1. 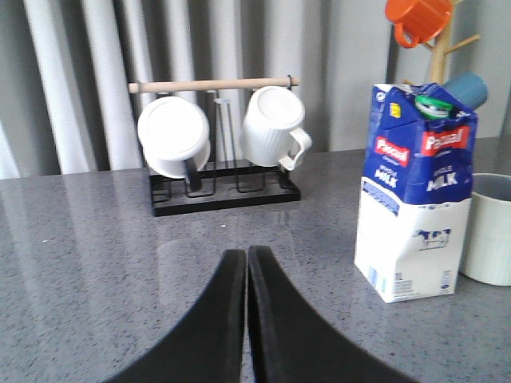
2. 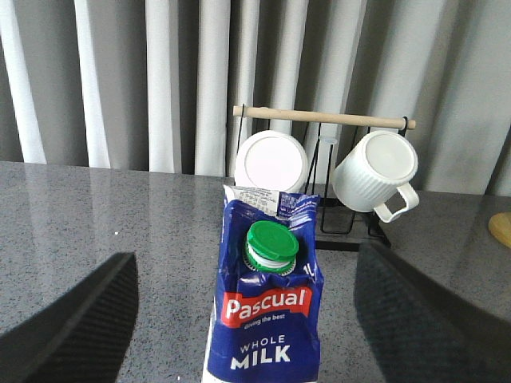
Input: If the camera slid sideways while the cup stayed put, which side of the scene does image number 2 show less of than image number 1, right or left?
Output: Right
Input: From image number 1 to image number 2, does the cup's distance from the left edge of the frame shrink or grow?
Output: Grow
